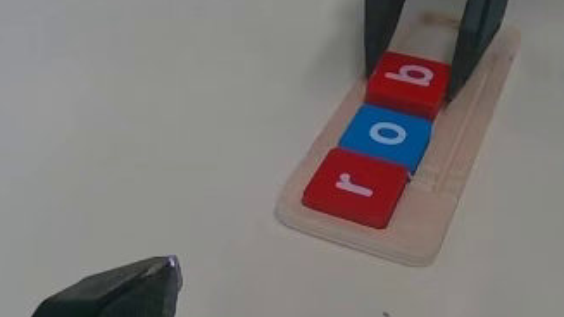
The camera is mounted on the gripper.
Prompt: width of the small blue block?
a. 20 mm
b. 32 mm
Response: b. 32 mm

Prompt: Estimate the camera's range to the small blue block.
a. 433 mm
b. 276 mm
Response: b. 276 mm

